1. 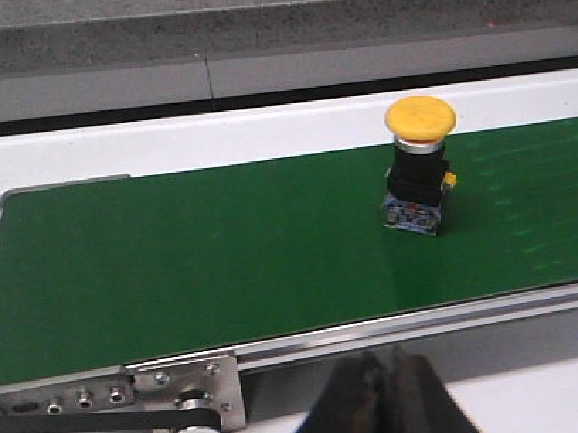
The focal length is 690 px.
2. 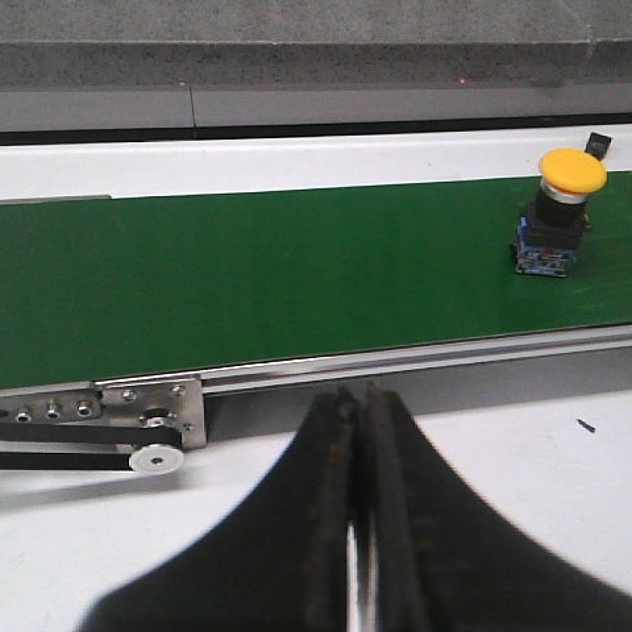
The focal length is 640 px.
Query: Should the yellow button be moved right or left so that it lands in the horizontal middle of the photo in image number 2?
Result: left
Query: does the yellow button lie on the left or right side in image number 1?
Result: right
